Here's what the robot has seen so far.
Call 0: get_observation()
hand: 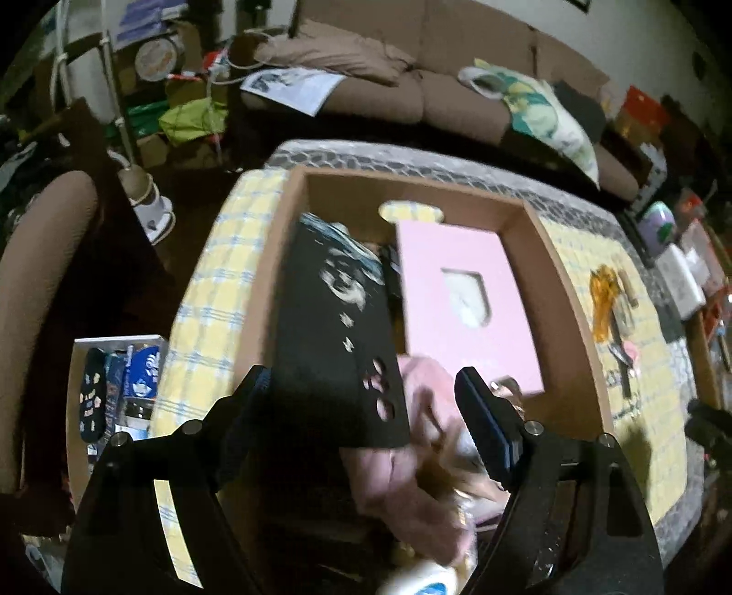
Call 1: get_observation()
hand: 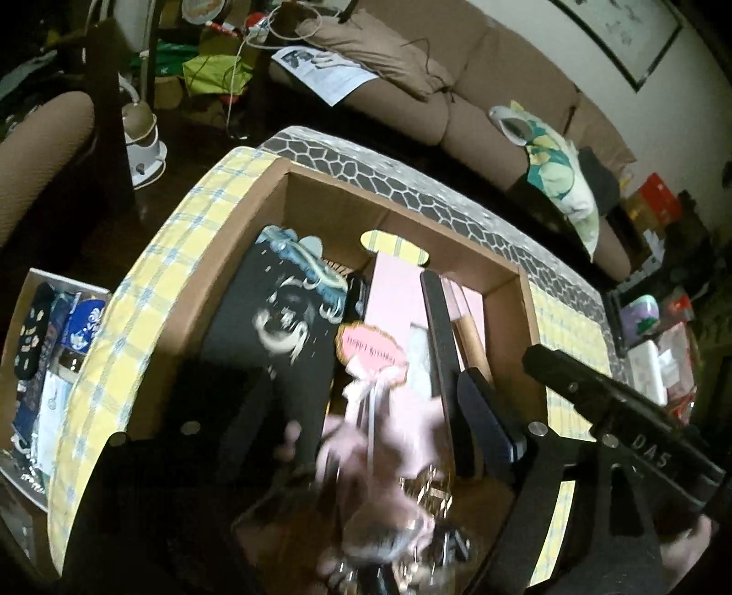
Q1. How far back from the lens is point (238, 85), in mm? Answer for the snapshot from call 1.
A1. 747

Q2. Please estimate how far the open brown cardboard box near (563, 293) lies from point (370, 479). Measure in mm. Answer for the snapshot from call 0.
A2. 193

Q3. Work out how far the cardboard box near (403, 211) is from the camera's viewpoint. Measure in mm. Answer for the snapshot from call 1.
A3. 204

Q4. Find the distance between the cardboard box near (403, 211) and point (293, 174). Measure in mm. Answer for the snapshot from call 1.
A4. 85

